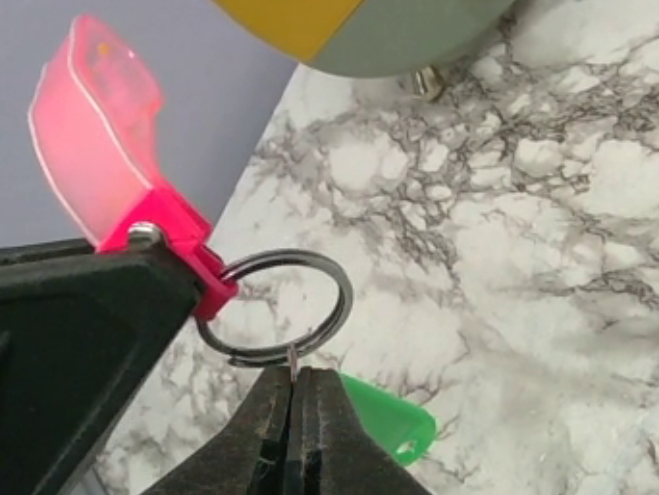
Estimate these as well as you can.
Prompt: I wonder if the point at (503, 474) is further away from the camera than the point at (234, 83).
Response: no

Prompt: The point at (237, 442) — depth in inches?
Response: 4.0 in

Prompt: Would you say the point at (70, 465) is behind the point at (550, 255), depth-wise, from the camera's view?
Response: no

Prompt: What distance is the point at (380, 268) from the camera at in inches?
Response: 19.6 in

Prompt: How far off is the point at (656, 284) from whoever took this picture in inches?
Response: 13.0 in

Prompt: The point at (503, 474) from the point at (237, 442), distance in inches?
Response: 10.8 in

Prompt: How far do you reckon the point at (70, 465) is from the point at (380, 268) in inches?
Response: 14.6 in

